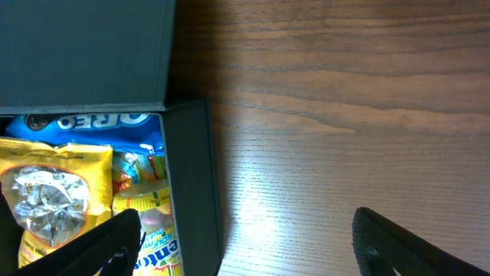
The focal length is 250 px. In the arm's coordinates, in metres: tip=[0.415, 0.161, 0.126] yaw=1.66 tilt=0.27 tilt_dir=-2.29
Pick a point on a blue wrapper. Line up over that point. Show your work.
Blue wrapper: at (126, 130)
Spot straight below the gripper: (271, 140)
Error right in the picture ≈ -0.115 m
Error up in the picture ≈ 0.013 m
Picture right, in the arm's axes = (cos(yaw), sin(yaw)) = (cos(1.66), sin(1.66)) = (-0.089, 0.996)
Picture up, in the arm's axes = (-sin(yaw), cos(yaw)) = (-0.996, -0.089)
Move = error right × picture right + error up × picture up = -0.115 × (-0.089, 0.996) + 0.013 × (-0.996, -0.089) = (-0.003, -0.116) m
Goal = tip + move = (0.415, 0.161) + (-0.003, -0.116) = (0.412, 0.045) m
Length of the move = √((-0.003)² + (-0.116)²) = 0.116 m
Lined up before moving (within 0.02 m)? 0.116 ≥ 0.02, so no
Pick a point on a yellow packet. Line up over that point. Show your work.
Yellow packet: at (55, 179)
Spot straight below the gripper: (271, 140)
Error right in the picture ≈ -0.182 m
Error up in the picture ≈ -0.031 m
Picture right, in the arm's axes = (cos(yaw), sin(yaw)) = (cos(1.66), sin(1.66)) = (-0.089, 0.996)
Picture up, in the arm's axes = (-sin(yaw), cos(yaw)) = (-0.996, -0.089)
Move = error right × picture right + error up × picture up = -0.182 × (-0.089, 0.996) + (-0.031) × (-0.996, -0.089) = (0.047, -0.179) m
Goal = tip + move = (0.415, 0.161) + (0.047, -0.179) = (0.462, -0.018) m
Length of the move = √(0.047² + (-0.179)²) = 0.185 m
Lined up before moving (within 0.02 m)? 0.185 ≥ 0.02, so no
